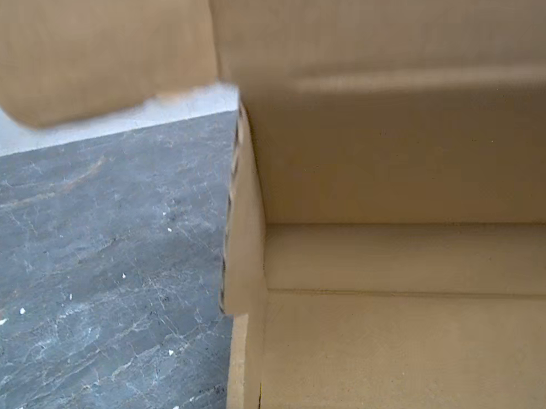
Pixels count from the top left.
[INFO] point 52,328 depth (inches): 9.1
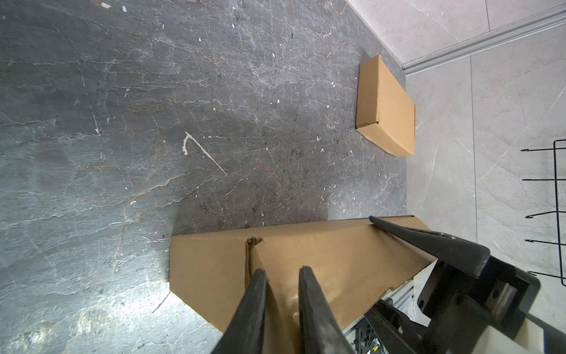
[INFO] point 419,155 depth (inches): 29.6
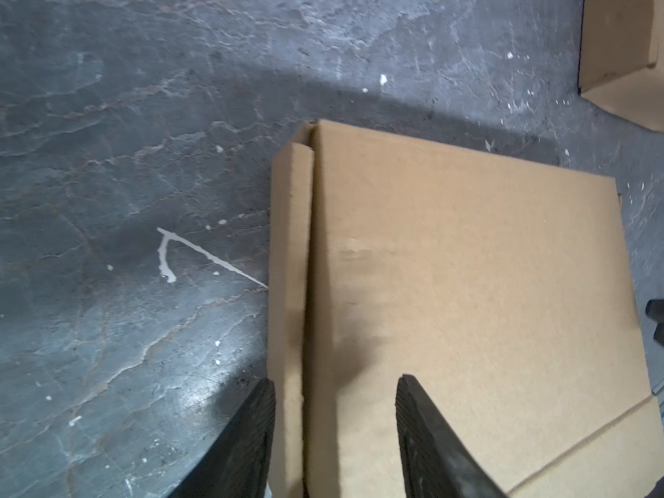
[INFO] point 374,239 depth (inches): 4.6
